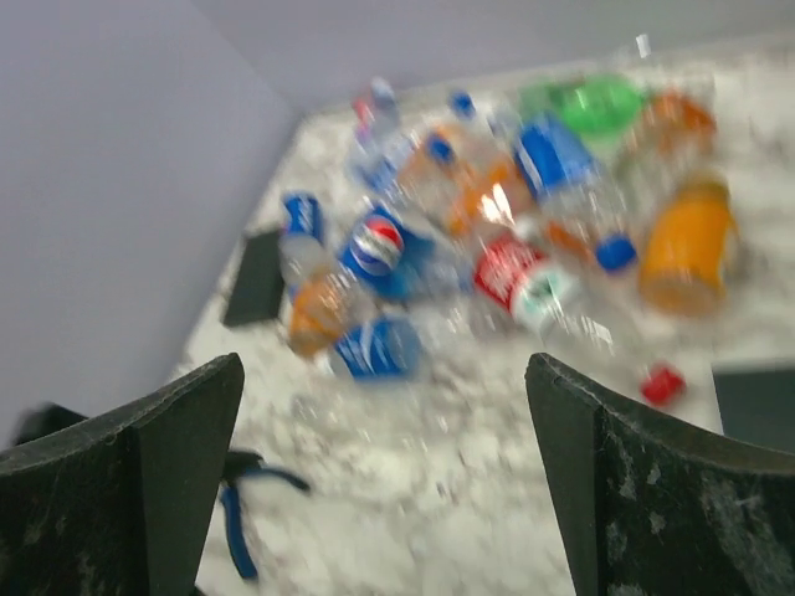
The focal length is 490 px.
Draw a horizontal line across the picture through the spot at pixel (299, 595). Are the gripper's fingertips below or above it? Above.
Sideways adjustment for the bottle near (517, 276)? 10.8 centimeters to the right.
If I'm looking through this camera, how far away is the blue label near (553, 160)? 44.5 centimeters.
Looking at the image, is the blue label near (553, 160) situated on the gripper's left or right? Right.
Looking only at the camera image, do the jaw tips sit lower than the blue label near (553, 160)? Yes.
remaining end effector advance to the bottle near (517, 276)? 21.0 centimeters.
